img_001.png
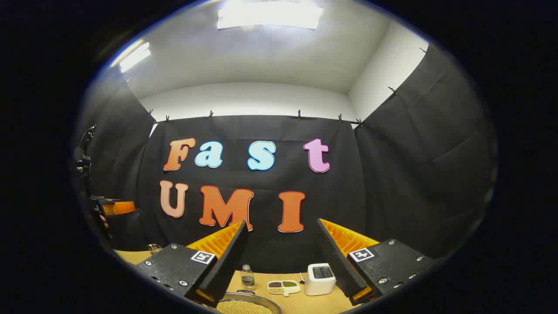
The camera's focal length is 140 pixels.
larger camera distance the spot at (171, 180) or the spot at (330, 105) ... The spot at (330, 105)
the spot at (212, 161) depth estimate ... 0.84m
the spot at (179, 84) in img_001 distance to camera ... 1.74m
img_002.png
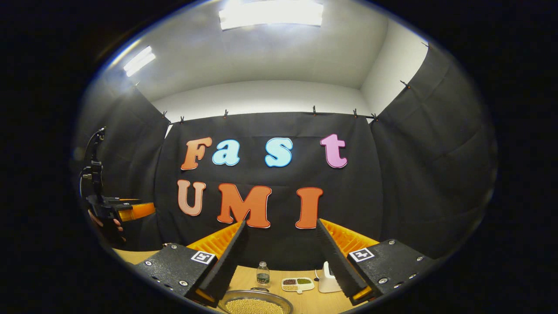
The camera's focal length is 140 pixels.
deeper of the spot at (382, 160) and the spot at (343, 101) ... The spot at (343, 101)
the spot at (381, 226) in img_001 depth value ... 0.59m
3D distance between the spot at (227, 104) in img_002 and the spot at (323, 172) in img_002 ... 1.83m
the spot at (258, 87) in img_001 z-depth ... 1.99m
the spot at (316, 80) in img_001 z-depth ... 1.97m
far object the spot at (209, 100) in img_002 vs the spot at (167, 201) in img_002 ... The spot at (209, 100) in img_002
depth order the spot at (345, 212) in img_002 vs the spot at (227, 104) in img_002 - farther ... The spot at (227, 104) in img_002
